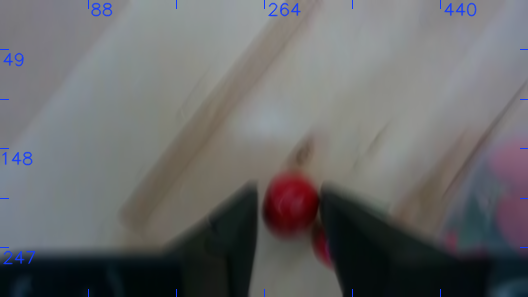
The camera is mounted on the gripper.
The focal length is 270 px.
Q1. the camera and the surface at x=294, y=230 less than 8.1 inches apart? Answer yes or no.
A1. yes

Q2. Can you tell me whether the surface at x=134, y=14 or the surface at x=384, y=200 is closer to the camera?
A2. That would be the surface at x=134, y=14.

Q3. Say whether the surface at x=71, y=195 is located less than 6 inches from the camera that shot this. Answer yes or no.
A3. yes

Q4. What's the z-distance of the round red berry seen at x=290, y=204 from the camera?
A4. The round red berry seen at x=290, y=204 sits about 4.3 inches away.

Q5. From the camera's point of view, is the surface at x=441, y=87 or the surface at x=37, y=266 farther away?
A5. The surface at x=441, y=87 is deeper.

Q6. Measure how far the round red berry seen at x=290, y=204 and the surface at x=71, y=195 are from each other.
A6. roughly 3.5 inches

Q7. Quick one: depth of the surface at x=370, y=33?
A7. The depth is 5.1 inches.

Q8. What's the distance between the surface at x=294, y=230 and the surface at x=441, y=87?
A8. Roughly 4.4 inches in a straight line.

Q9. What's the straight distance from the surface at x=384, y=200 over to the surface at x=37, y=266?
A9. Just about 5.7 inches.

